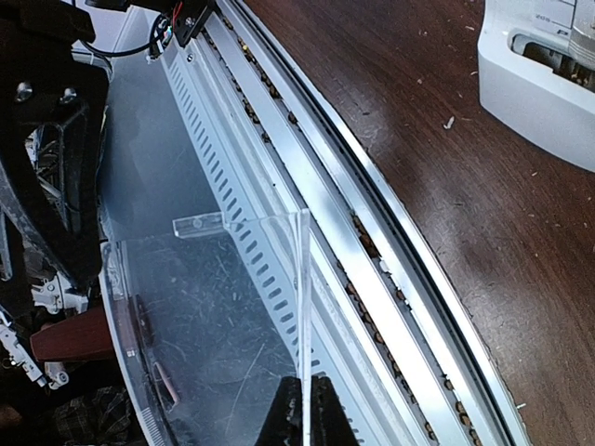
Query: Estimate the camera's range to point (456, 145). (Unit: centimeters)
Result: approx. 15.8 cm
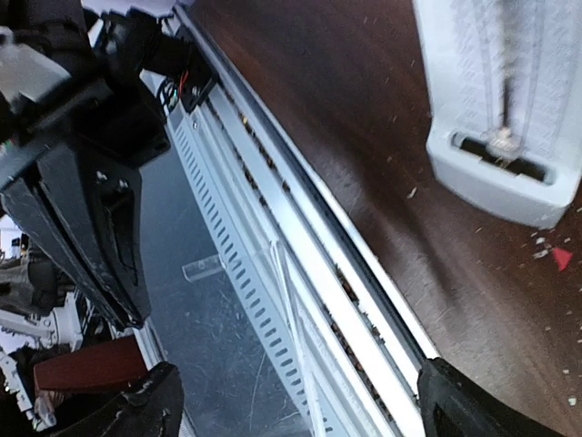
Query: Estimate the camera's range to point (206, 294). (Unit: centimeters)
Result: approx. 34.5 cm
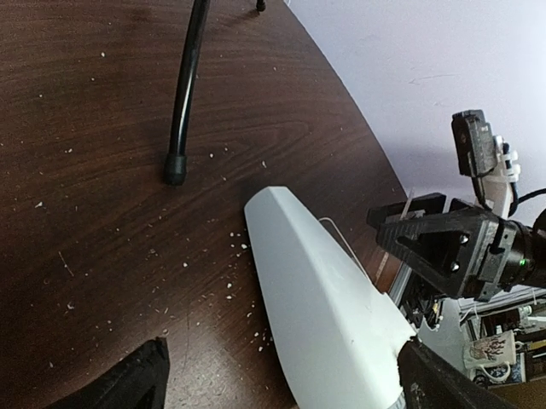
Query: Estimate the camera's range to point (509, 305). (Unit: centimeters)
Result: approx. 55.4 cm
